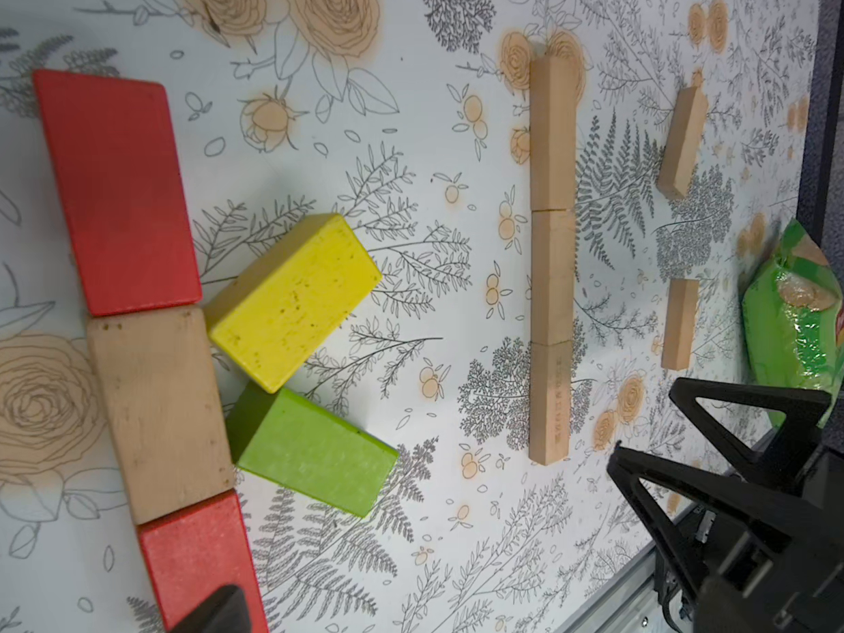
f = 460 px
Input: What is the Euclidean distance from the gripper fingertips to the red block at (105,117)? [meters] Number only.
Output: 0.144
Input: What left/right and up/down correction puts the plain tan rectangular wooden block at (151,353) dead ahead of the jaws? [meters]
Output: left 0.091, then up 0.025
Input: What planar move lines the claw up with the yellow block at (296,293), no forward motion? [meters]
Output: left 0.058, then up 0.031
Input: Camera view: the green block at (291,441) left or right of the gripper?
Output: left
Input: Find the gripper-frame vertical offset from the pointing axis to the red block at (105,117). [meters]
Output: up 0.083
